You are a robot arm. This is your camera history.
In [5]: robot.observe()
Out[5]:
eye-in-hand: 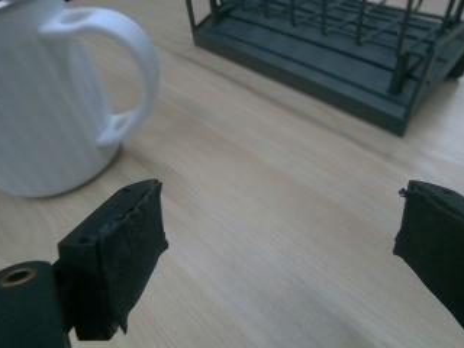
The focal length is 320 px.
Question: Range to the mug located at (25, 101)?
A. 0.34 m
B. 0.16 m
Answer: B. 0.16 m

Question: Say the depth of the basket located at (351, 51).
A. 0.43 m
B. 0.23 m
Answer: B. 0.23 m

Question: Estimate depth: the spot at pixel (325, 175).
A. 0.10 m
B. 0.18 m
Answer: B. 0.18 m

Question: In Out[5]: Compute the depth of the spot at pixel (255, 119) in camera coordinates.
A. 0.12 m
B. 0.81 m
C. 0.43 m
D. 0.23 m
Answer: D. 0.23 m

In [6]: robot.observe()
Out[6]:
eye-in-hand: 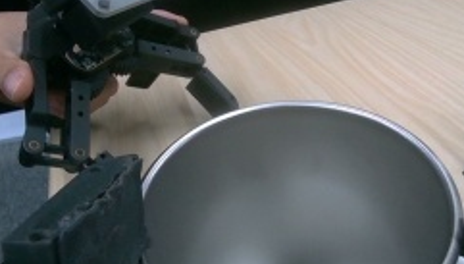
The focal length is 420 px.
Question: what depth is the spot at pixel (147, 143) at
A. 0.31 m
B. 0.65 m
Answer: A. 0.31 m

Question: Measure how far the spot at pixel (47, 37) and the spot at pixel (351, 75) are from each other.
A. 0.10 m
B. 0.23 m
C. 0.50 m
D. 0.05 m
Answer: B. 0.23 m

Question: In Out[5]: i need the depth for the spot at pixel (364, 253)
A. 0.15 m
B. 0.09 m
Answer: A. 0.15 m

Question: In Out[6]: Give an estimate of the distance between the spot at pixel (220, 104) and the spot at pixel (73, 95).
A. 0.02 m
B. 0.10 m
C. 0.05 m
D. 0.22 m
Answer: B. 0.10 m

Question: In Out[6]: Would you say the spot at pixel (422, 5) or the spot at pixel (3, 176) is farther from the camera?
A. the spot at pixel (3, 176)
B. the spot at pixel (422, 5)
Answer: A. the spot at pixel (3, 176)

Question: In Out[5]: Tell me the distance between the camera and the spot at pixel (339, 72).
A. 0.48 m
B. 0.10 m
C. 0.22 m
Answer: C. 0.22 m

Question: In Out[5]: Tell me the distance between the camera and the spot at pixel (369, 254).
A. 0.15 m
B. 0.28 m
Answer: A. 0.15 m

